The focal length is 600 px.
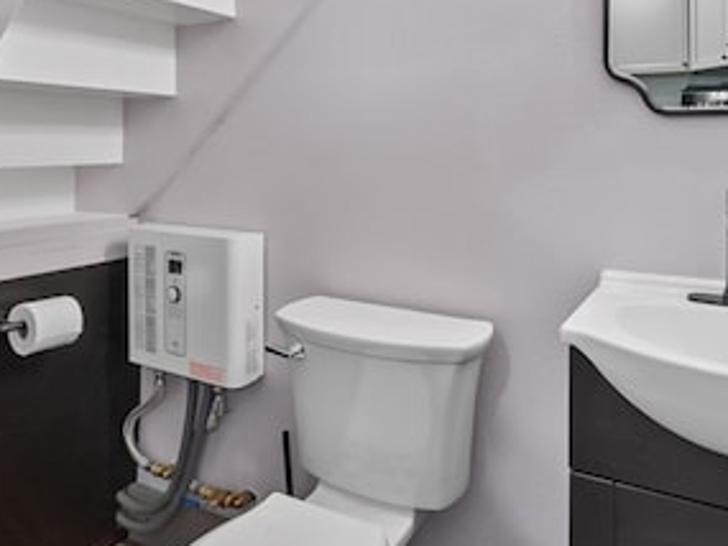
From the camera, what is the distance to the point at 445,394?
1308 millimetres

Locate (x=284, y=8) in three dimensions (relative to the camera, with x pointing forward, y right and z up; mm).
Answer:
(1544, -206, 720)

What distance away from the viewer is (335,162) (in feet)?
5.08

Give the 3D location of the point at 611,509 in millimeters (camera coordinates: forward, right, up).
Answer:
(931, 377, -338)

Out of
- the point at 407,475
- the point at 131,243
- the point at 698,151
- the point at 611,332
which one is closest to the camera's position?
the point at 611,332

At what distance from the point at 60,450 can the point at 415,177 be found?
127cm

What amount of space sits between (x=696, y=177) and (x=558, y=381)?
20.7 inches

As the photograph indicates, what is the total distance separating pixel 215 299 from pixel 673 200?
3.77 feet

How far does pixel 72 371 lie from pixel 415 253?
1.07m

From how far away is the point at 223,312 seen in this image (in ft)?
5.43

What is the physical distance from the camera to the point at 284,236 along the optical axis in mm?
1686

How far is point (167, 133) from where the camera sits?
1850 millimetres

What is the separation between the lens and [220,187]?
70.4 inches

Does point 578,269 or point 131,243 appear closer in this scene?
point 578,269

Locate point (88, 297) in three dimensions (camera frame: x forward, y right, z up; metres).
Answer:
(1.89, -0.78, -0.04)

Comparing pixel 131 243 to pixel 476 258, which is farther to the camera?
pixel 131 243

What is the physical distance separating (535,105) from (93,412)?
1553 millimetres

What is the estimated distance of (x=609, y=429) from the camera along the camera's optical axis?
91 centimetres

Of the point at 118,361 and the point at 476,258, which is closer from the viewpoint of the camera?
the point at 476,258

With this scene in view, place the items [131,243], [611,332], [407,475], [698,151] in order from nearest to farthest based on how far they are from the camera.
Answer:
[611,332] < [698,151] < [407,475] < [131,243]

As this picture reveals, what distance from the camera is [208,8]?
1.56 meters

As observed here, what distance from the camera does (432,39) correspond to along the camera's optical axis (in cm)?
133

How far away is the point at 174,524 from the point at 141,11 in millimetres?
1507
